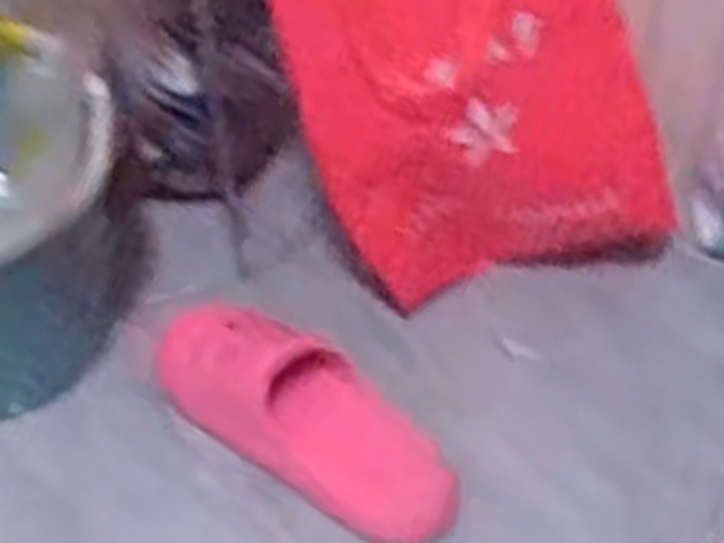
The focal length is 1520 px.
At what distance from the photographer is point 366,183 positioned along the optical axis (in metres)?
1.204

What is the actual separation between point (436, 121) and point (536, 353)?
23.1cm

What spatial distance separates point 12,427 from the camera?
3.931ft

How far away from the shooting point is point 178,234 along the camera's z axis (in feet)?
4.444

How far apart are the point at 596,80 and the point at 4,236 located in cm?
47.0

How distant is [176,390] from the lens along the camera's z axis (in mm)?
1238

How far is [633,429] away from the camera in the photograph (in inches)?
47.40

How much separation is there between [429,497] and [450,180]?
0.799ft

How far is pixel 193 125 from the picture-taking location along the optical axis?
1.317m

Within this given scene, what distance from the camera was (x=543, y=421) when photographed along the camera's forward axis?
120.7 cm

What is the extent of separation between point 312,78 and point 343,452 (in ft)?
0.923

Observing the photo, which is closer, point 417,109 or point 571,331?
point 417,109

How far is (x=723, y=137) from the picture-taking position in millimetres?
1206

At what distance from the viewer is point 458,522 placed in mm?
1148

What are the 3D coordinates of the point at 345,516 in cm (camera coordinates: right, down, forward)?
(-1.3, 18.5, 115.8)

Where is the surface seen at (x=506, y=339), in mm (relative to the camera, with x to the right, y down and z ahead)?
(118, 55, 1262)

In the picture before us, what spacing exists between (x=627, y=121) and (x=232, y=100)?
0.335 meters

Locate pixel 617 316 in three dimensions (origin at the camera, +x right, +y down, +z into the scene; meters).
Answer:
(0.211, 0.037, 1.284)

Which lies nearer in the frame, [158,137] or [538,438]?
[538,438]

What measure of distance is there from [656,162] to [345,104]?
270 millimetres

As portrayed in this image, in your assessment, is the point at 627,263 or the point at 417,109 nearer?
the point at 417,109
